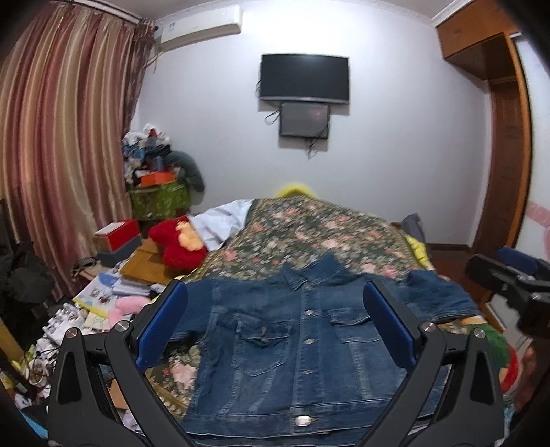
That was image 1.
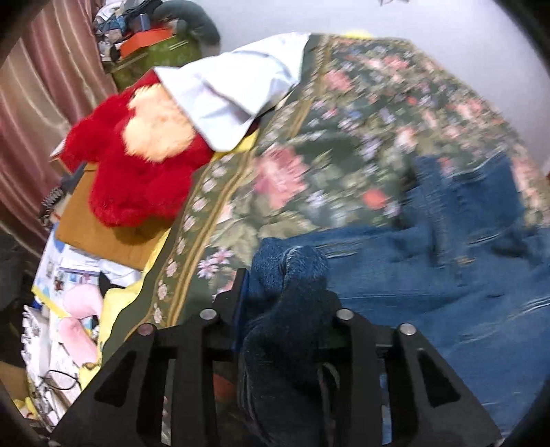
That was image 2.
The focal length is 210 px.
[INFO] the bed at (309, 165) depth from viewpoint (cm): 18.8
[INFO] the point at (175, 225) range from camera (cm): 16.5
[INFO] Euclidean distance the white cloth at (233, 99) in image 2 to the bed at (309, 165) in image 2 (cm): 18.1
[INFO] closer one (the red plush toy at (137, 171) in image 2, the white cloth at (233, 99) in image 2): red plush toy
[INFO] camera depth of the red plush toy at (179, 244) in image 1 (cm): 71.0
